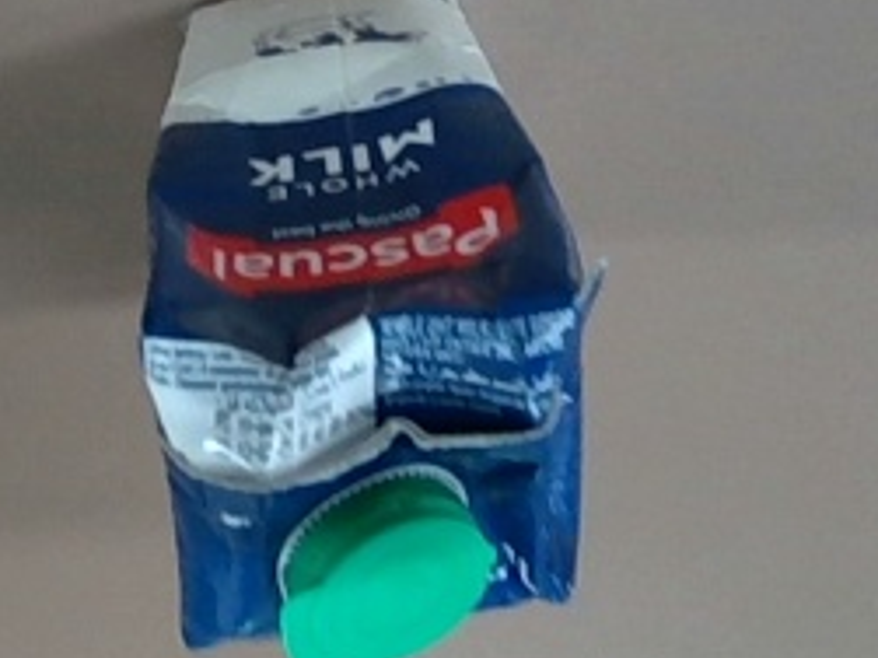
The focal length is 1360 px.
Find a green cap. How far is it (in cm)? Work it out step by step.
Pixel: (386, 568)
Endpoints: (281, 623), (475, 525)
Size in pixels = sqrt((475 - 281)^2 + (623 - 525)^2) = 217 px
Actual size: about 3.2 cm
Distance from the camera = focal length * actual size / size in pixels = 1360 * 3.2 / 217 = 20.1 cm
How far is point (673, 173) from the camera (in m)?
0.393
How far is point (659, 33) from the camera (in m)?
0.374
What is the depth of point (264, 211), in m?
0.232
